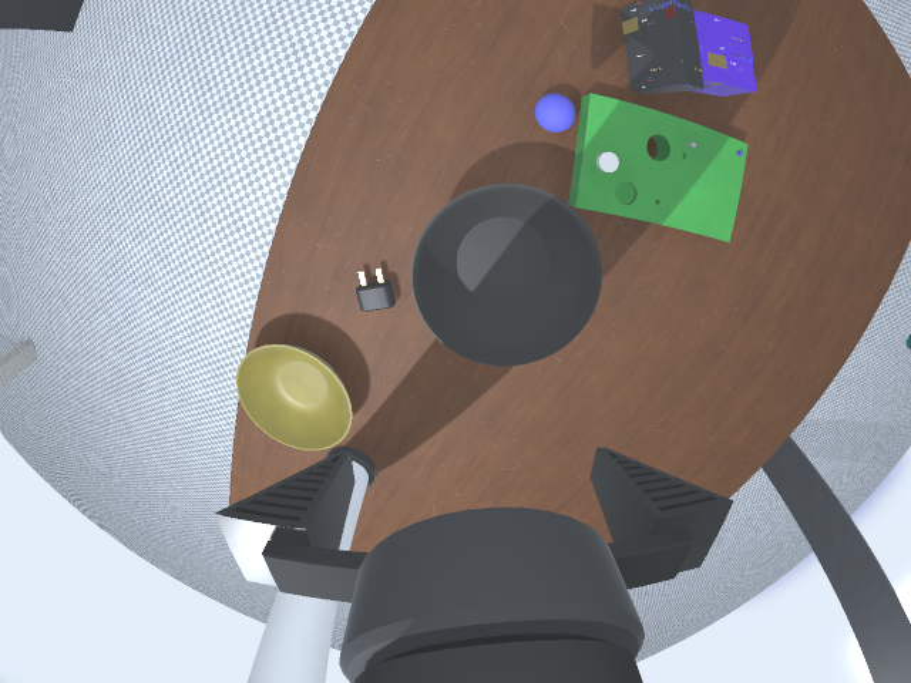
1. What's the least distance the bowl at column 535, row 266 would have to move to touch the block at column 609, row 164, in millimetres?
Around 18 mm.
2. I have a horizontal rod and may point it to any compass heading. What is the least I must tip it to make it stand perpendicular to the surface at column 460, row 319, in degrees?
Around 35°.
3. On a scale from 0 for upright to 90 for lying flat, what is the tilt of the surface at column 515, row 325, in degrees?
Around 39°.
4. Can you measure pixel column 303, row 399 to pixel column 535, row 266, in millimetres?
Around 384 mm.
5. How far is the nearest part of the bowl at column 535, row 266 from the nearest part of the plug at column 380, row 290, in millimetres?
Around 54 mm.
